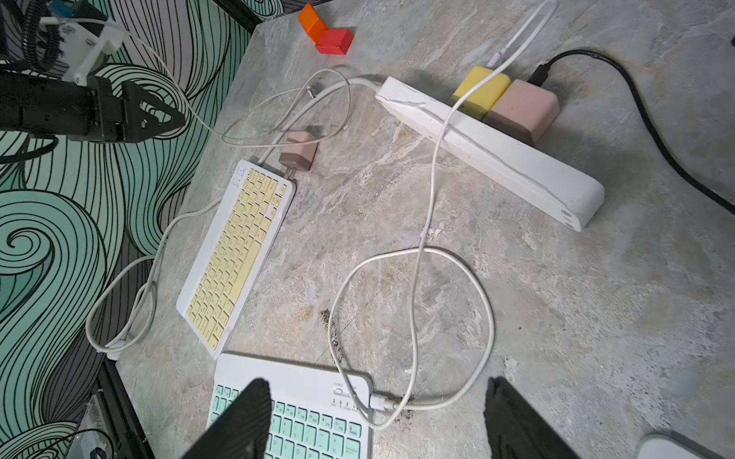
The distance between the lens and the point at x=524, y=333 is 22.2 centimetres.
Looking through the camera, the white power strip at x=517, y=162 is about 21.2 centimetres away.
Comparing the yellow charger at x=484, y=93 and the point at x=372, y=136, the smaller distance from the camera belongs to the yellow charger at x=484, y=93.
The camera sees the point at x=380, y=379 at a depth of 27.8 centimetres.
The distance of the point at x=597, y=247 from the yellow charger at x=484, y=93 is about 14.3 centimetres.
The point at x=69, y=24 lies at roughly 35.3 centimetres from the camera.
